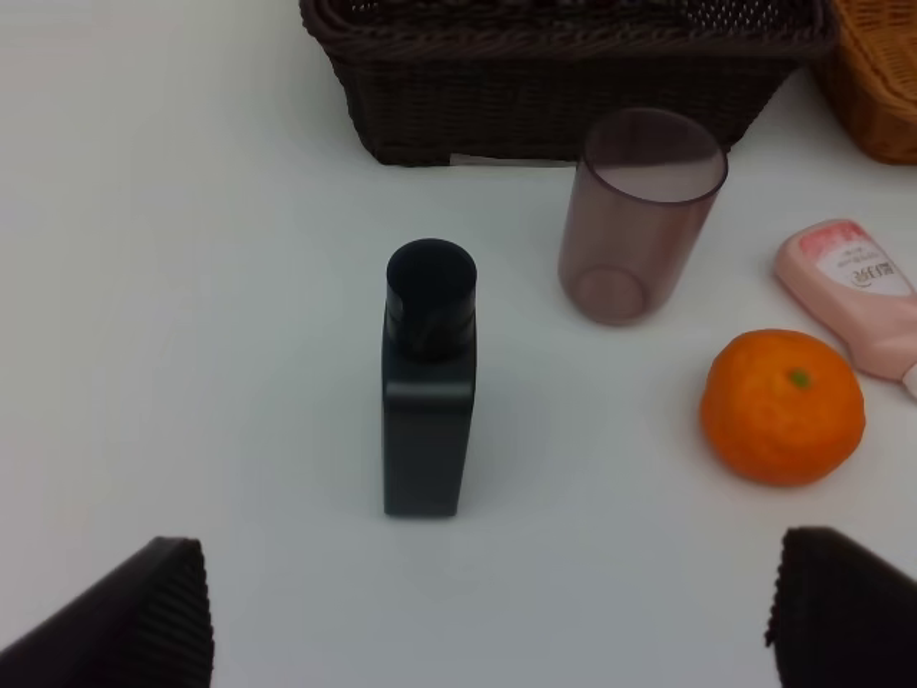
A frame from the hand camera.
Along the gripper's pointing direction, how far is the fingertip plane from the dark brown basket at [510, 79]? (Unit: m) about 0.39 metres
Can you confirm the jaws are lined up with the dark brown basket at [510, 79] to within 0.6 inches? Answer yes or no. no
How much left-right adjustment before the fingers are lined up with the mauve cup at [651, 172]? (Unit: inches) 3 inches to the right
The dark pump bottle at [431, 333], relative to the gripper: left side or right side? left
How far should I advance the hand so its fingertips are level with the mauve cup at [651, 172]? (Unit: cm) about 31 centimetres
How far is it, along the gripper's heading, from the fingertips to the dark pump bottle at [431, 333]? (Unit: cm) about 16 centimetres
